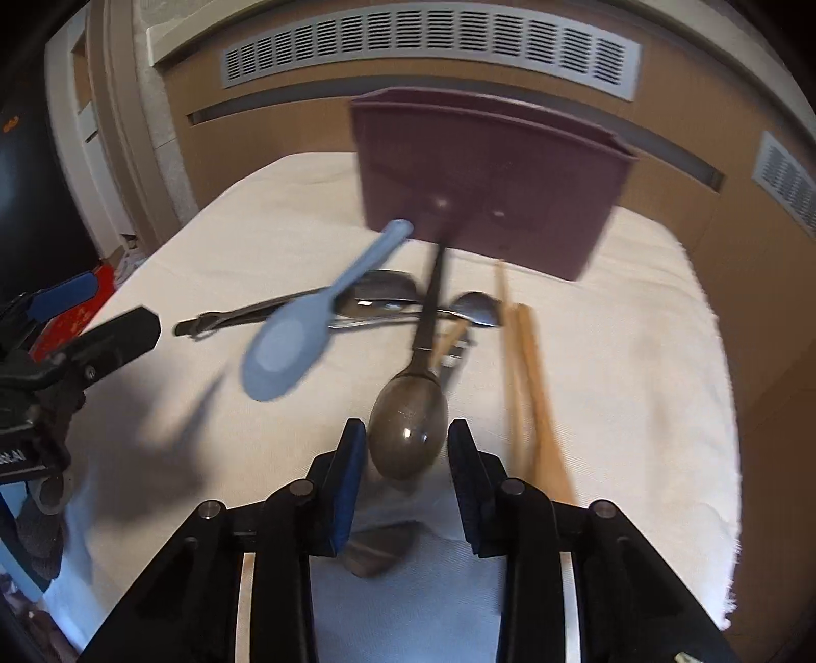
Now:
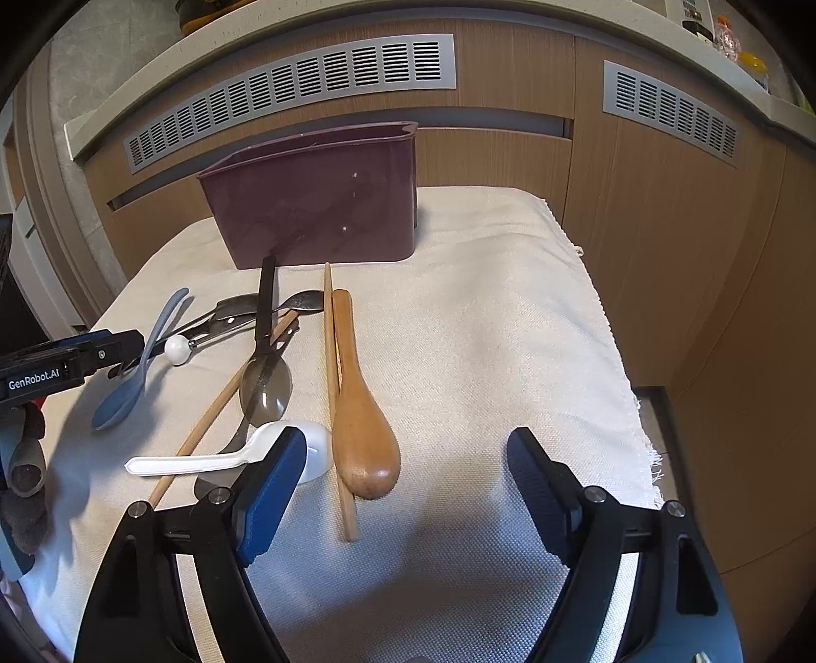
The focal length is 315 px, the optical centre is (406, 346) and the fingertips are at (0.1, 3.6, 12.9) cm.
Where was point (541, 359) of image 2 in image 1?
[706, 451]
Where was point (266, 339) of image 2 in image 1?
[427, 354]
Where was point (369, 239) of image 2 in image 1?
[538, 243]
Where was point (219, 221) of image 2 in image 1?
[362, 164]
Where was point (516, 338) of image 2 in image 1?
[688, 423]
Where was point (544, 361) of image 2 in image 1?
[703, 452]
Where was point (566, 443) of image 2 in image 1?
[700, 534]
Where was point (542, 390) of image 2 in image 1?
[699, 482]
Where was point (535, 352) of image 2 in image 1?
[699, 441]
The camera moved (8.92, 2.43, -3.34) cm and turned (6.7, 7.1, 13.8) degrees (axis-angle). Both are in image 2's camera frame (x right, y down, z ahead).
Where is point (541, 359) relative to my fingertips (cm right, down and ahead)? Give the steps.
In image 1: (706, 451)
Lens distortion: too large to triangulate
Depth by eye ≈ 15.6 cm
Right of the camera ≈ 7.2 cm
Down from the camera ≈ 0.7 cm
Offset = (right, down, depth) - fingertips = (7.2, 0.7, 15.6) - (0.1, 3.6, 12.9) = (7.1, -2.9, 2.7) cm
Between the fingers? no
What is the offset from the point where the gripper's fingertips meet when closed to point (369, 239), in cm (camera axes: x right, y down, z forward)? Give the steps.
In image 1: (538, 243)
Lens distortion: too large to triangulate
Depth by eye ≈ 23.7 cm
Right of the camera ≈ -2.9 cm
Down from the camera ≈ -8.4 cm
Offset = (right, down, depth) - fingertips = (-2.9, -8.4, 23.7) - (0.1, 3.6, 12.9) = (-3.0, -12.0, 10.8) cm
Between the fingers? no
